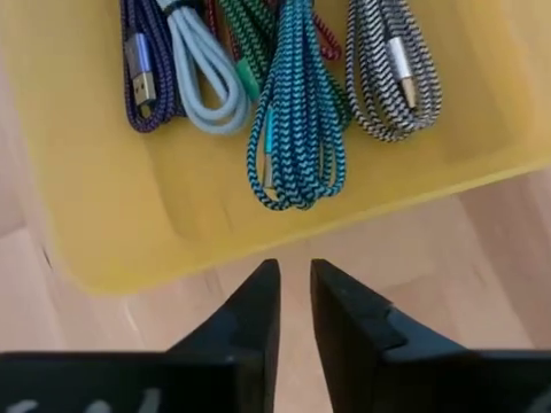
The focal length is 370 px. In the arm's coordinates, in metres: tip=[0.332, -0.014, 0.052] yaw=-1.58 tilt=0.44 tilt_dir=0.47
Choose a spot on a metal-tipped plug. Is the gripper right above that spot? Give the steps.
Metal-tipped plug: pixel (137, 49)
Spot straight below the gripper: (315, 255)
Offset right in the picture ≈ -0.079 m
Offset up in the picture ≈ 0.092 m
Picture right, in the arm's axes = (cos(yaw), sin(yaw)) = (cos(-1.58), sin(-1.58)) = (-0.009, -1.000)
Picture up, in the arm's axes = (-sin(yaw), cos(yaw)) = (1.000, -0.009)
Move = offset right * picture right + offset up * picture up = -0.079 * (-0.009, -1.000) + 0.092 * (1.000, -0.009) = (0.093, 0.078) m
Target = tip + move = (0.332, -0.014) + (0.093, 0.078) = (0.425, 0.064) m
Length of the move = sqrt(0.093^2 + 0.078^2) = 0.121 m
Lined up (within 0.02 m)? 0.121 >= 0.02, so no
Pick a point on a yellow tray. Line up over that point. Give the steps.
Yellow tray: pixel (157, 213)
Spot straight below the gripper: (315, 255)
Offset right in the picture ≈ -0.075 m
Offset up in the picture ≈ 0.018 m
Picture right, in the arm's axes = (cos(yaw), sin(yaw)) = (cos(-1.58), sin(-1.58)) = (-0.009, -1.000)
Picture up, in the arm's axes = (-sin(yaw), cos(yaw)) = (1.000, -0.009)
Move = offset right * picture right + offset up * picture up = -0.075 * (-0.009, -1.000) + 0.018 * (1.000, -0.009) = (0.019, 0.075) m
Target = tip + move = (0.332, -0.014) + (0.019, 0.075) = (0.351, 0.061) m
Length of the move = sqrt(0.019^2 + 0.075^2) = 0.077 m
Lined up already (within 0.02 m)? 0.077 >= 0.02, so no
